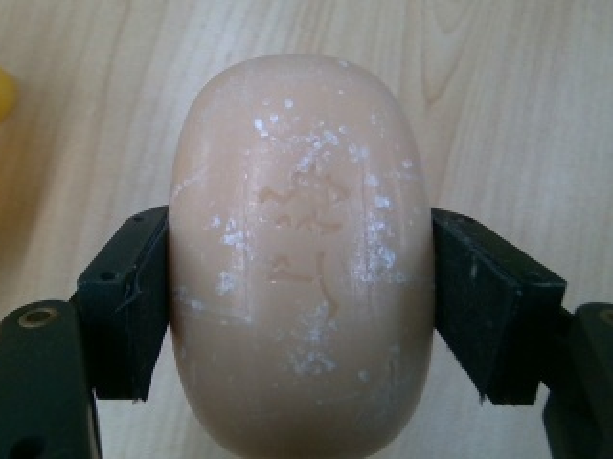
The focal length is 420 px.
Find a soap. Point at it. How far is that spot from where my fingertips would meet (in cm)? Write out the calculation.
Where the fingertips would meet: pixel (292, 237), depth ≈ 11.2 cm
Soap: pixel (301, 234), depth ≈ 6.9 cm
Ahead = object depth - fingertip depth = 6.9 - 11.2 = -4.3 cm
Right of the fingertips ≈ -0.2 cm
Down from the fingertips ≈ -0.1 cm
Distance = √(ahead² + right² + down²) = √((-4.3)² + (-0.2)² + (-0.1)²) = 4.3 cm
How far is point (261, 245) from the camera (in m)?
0.069
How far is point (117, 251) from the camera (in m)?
0.076
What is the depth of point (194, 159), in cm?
7.8
